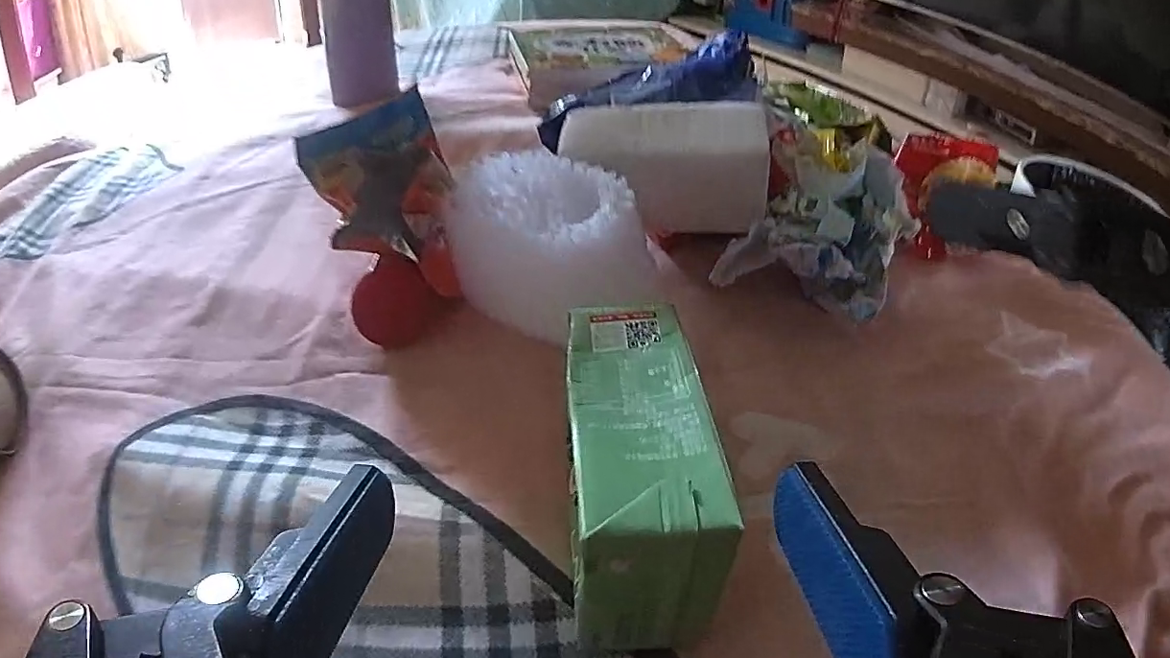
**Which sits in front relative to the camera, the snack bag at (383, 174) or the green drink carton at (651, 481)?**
The green drink carton

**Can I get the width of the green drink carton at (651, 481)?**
3 centimetres

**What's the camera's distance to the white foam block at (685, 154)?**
21 centimetres

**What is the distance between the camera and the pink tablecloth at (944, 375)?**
21 centimetres

